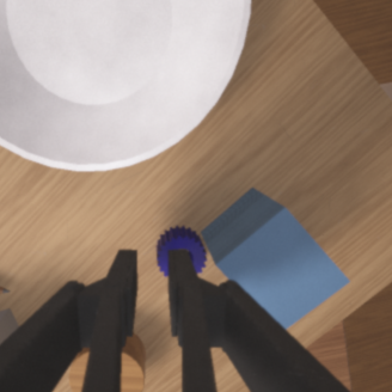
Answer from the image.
How far away does the gear at <180, 241> sit from the point where this was shot in millimetres? Don't use digits. One hundred fifty-three millimetres
How far away does the plate at <82, 50> sit from the point where this was shot in millimetres? Don't use digits. One hundred thirty-three millimetres
How far away does the block at <273, 257> sit from the point where this was shot in millimetres? Don't use digits. One hundred thirty-five millimetres
